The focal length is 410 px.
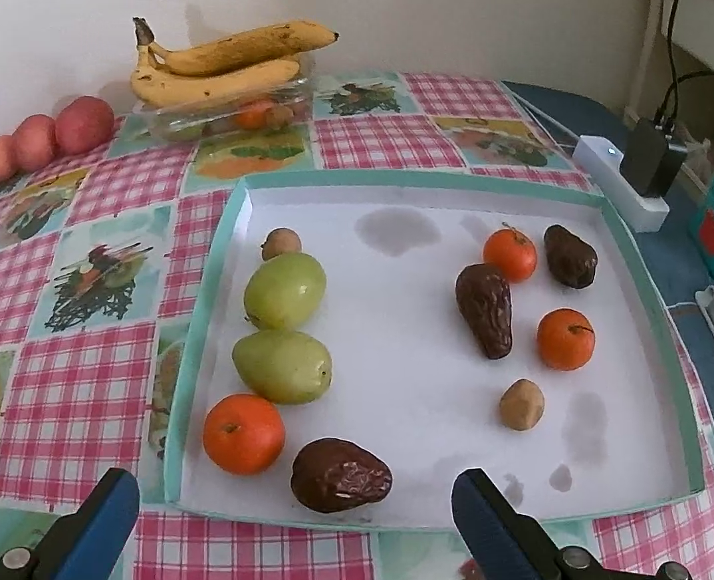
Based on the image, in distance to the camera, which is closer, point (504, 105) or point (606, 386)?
point (606, 386)

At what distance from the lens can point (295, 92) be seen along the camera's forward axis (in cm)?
35.8

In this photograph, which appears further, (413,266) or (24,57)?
(24,57)

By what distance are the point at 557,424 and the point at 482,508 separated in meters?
0.149

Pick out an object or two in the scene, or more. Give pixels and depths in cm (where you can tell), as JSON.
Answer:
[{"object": "shallow white tray", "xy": [401, 382], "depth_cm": 22.1}, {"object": "clear container", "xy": [229, 116]}, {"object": "white power strip", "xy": [621, 183], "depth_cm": 32.9}]

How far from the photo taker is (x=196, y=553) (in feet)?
0.526

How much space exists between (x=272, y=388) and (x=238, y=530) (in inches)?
2.97

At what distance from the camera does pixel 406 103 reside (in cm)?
44.8

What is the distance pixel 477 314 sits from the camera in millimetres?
227

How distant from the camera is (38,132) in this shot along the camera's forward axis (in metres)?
0.384

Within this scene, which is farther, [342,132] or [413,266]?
[342,132]

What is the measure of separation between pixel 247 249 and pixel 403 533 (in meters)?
0.211

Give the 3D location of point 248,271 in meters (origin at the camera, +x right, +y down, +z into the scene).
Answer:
(-0.073, -0.013, 0.270)

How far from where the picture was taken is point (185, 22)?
41.3cm

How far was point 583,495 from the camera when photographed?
18.0cm

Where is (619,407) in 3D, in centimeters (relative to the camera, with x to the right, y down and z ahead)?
(17.0, 6.4, 21.2)

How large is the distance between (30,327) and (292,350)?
0.235m

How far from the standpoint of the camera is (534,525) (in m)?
0.074
